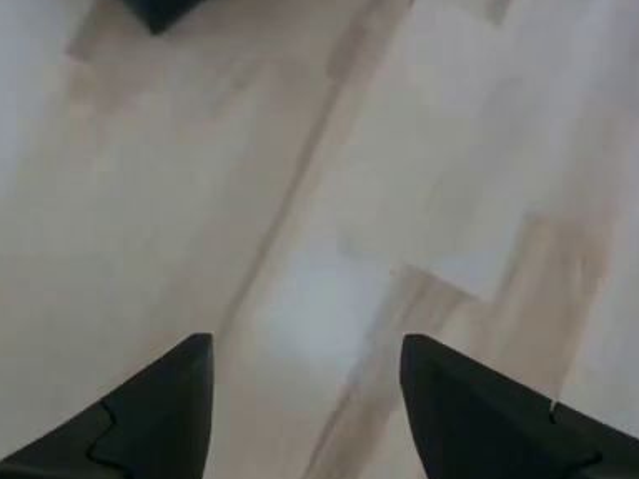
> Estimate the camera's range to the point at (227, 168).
around 237 mm
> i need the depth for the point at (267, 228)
around 234 mm
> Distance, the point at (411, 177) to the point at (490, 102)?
around 55 mm
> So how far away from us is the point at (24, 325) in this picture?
around 206 mm
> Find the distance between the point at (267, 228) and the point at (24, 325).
around 108 mm
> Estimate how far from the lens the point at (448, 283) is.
around 243 mm
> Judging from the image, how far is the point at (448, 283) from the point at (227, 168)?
around 110 mm
